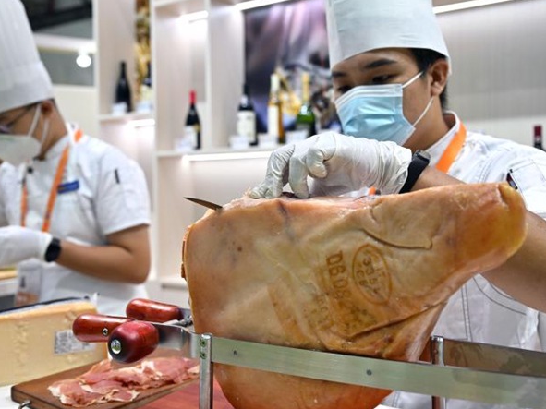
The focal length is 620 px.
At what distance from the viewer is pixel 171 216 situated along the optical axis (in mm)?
4128

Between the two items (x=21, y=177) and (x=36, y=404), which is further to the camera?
(x=21, y=177)

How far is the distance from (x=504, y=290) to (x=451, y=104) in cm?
231

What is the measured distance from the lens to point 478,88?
3.24 m

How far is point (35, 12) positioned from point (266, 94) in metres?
8.43

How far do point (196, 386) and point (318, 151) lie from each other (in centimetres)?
57

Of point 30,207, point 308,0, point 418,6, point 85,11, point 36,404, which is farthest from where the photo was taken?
point 85,11

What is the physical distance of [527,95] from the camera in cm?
312

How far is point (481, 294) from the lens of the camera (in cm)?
153

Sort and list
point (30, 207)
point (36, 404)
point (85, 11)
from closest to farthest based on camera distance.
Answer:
point (36, 404) < point (30, 207) < point (85, 11)

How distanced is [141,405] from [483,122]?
2.51 meters

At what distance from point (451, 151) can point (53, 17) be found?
33.9ft

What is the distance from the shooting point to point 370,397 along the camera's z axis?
968mm

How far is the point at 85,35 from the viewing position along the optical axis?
40.6 feet

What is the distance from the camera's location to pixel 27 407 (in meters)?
1.28

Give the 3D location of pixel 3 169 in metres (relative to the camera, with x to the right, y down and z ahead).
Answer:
(-1.33, -0.17, 3.04)

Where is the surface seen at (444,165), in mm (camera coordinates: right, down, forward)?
(446, -101, 1641)

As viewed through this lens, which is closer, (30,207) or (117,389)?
(117,389)

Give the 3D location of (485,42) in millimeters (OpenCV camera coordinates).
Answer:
(1075, -825, 3202)

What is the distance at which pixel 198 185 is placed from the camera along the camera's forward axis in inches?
166

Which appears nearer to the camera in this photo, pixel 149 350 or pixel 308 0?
pixel 149 350

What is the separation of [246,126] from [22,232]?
1.64 meters

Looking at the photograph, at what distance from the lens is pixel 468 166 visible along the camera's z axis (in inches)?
63.8
